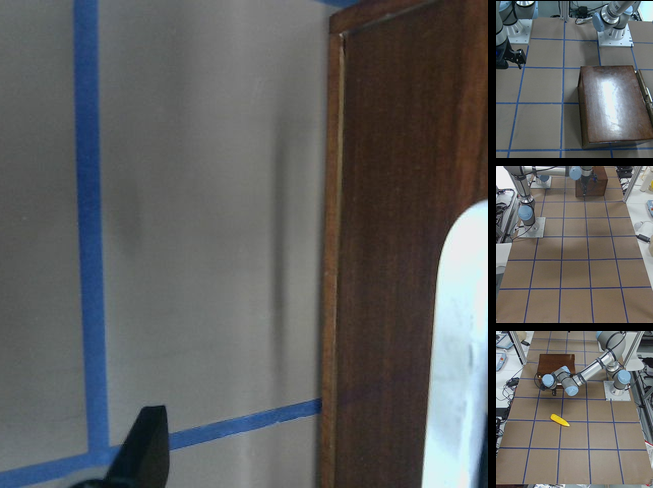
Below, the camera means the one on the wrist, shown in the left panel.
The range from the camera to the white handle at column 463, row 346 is 121 millimeters.
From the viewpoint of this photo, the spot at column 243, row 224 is 255 millimeters away.
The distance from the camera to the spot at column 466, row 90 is 184 millimeters.
